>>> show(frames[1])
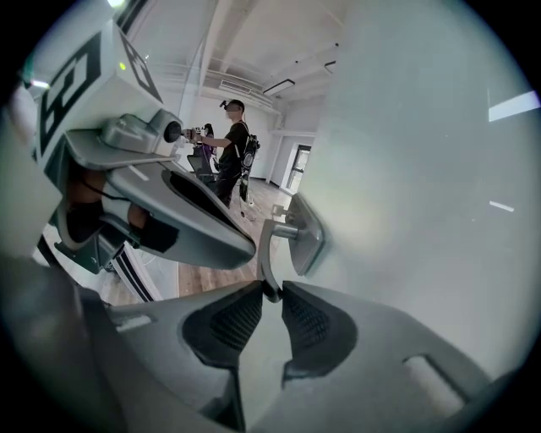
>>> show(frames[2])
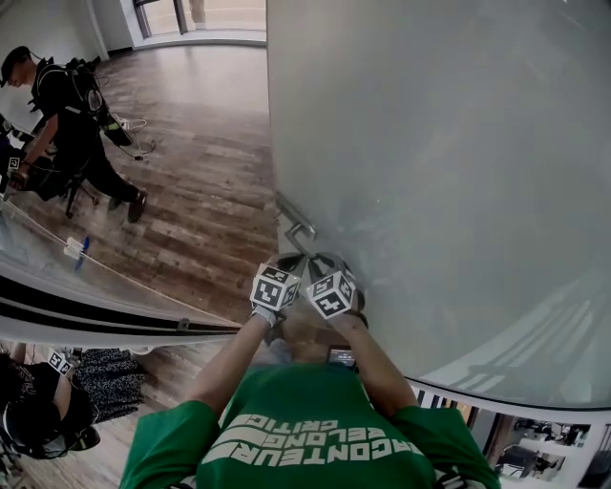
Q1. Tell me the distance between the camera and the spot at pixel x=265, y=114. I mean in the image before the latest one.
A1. 3.98 m

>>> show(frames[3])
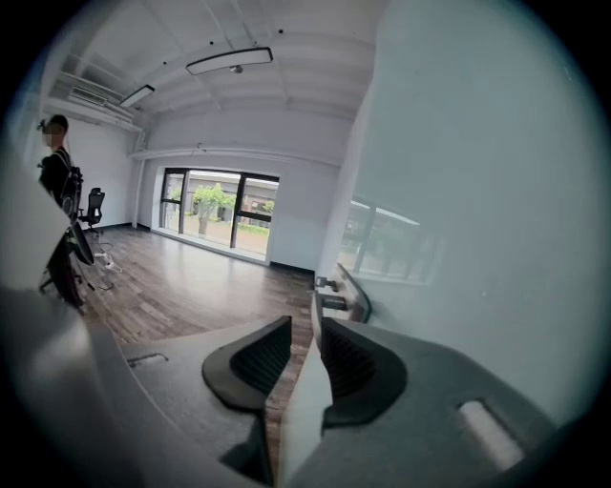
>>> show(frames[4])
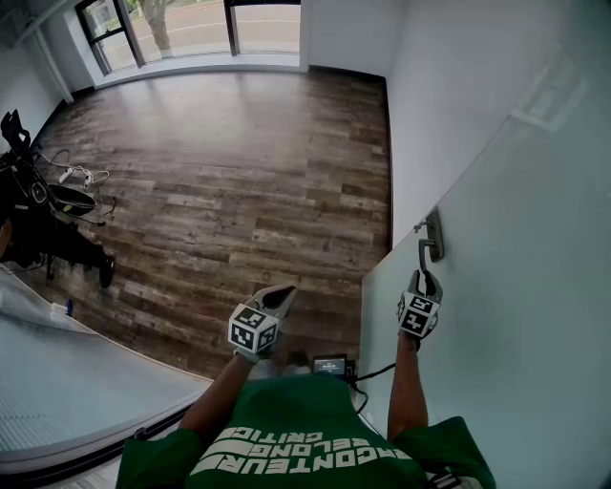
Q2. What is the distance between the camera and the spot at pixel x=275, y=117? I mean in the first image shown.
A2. 4.15 m

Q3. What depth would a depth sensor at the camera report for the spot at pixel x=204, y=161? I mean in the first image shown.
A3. 2.16 m

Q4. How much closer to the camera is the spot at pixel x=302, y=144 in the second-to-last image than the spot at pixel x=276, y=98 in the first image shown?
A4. 1.27 m

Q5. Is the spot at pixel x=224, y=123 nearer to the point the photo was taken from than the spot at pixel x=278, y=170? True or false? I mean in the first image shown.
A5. true

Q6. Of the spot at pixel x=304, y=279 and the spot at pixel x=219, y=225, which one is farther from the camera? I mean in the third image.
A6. the spot at pixel x=219, y=225

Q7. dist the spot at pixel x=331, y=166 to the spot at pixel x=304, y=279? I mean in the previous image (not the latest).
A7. 2.11 m

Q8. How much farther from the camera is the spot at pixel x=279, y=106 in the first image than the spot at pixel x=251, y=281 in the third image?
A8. 1.79 m

